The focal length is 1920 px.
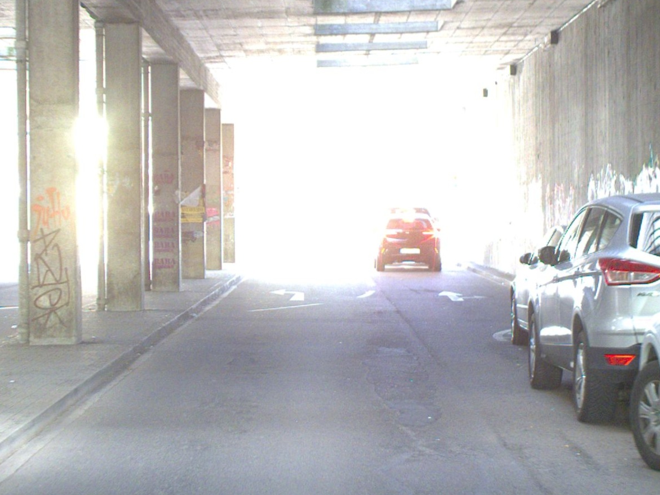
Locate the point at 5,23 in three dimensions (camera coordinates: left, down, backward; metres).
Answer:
(5.68, -3.91, -33.48)

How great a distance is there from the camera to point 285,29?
34404 mm

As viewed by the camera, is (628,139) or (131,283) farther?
(628,139)

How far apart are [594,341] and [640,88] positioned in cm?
1518

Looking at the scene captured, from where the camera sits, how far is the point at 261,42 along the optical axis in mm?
36742

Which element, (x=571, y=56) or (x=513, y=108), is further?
(x=513, y=108)

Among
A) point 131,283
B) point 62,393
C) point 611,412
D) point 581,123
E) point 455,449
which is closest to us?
point 455,449

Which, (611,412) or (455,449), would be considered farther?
(611,412)

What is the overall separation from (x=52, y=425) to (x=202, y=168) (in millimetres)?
28574

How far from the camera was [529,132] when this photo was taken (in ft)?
152

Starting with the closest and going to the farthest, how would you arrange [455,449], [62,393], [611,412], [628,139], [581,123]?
1. [455,449]
2. [611,412]
3. [62,393]
4. [628,139]
5. [581,123]

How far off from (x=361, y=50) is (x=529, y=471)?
94.7 ft

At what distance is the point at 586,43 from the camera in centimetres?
3544

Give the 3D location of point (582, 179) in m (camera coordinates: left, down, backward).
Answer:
(-4.75, -1.27, -36.22)

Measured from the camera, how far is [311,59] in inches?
1630

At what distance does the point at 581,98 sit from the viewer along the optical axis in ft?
118

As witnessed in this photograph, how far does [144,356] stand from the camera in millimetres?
19440

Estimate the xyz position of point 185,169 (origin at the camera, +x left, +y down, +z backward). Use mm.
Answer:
(2594, -1400, -34464)

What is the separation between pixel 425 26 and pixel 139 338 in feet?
52.2

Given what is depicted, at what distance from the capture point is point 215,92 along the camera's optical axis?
4149cm

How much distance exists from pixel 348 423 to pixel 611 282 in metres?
2.15

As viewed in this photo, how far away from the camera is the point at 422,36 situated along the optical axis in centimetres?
3630

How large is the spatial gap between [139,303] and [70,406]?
1327cm
